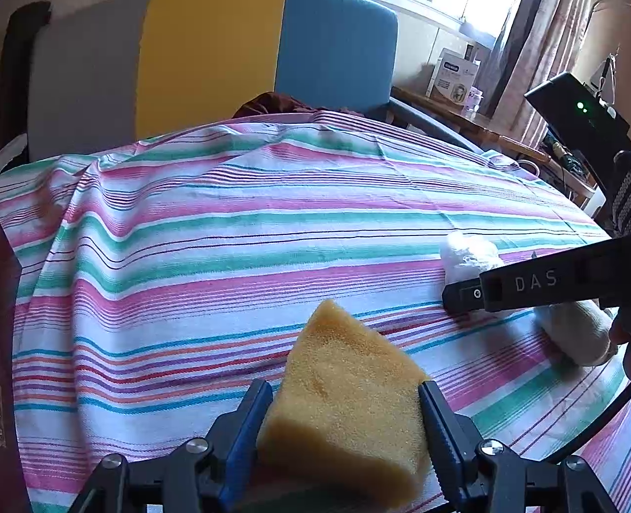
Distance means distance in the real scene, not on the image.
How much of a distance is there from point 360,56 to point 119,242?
0.87 metres

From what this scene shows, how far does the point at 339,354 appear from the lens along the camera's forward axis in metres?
0.10

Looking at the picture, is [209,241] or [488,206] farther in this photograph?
[488,206]

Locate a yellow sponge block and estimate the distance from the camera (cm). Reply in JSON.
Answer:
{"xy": [350, 406], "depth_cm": 9.0}

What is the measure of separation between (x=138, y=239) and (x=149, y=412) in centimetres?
12.6

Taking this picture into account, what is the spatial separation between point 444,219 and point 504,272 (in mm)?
179

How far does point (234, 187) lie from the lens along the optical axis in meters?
0.25

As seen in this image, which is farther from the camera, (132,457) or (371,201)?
(371,201)

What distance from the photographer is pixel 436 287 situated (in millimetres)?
195

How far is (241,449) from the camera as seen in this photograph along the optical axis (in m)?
0.07

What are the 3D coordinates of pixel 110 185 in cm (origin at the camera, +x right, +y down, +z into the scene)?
(-19.2, -7.5, 23.5)

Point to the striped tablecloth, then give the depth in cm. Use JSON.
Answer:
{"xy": [226, 257], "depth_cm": 18.0}

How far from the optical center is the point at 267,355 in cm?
13.3

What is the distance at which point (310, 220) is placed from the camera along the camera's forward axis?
8.96 inches

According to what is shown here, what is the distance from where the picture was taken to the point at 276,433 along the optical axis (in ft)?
0.27

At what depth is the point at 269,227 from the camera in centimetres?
21.2

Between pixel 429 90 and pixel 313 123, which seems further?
pixel 429 90

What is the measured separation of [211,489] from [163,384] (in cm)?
6.8

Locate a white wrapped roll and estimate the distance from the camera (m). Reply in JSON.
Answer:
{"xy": [578, 332], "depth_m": 0.146}

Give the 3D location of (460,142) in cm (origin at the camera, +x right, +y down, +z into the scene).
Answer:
(33.7, -28.9, 64.2)
